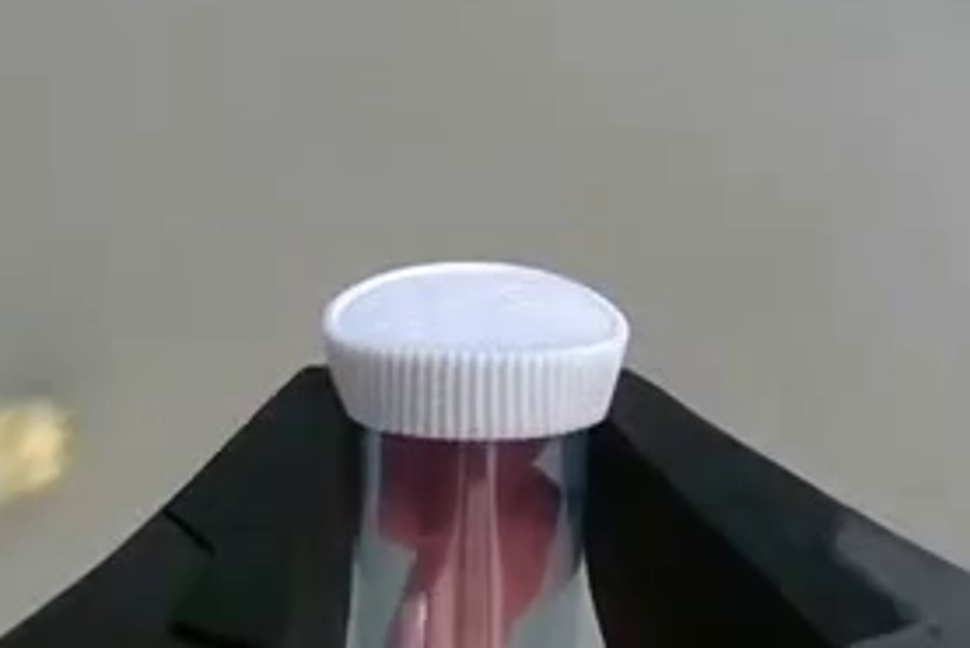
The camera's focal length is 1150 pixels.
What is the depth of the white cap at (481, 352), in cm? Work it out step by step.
Real span ≈ 2.4 cm
Endpoints: (327, 352), (625, 352)
Span in pixels = 625 - 327 = 298 px
Distance = focal length · real span / span in pixels = 1150 · 2.4 / 298 = 9.3 cm
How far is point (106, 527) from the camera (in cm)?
27.2
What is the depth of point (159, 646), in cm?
6.0
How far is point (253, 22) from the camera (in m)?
0.281
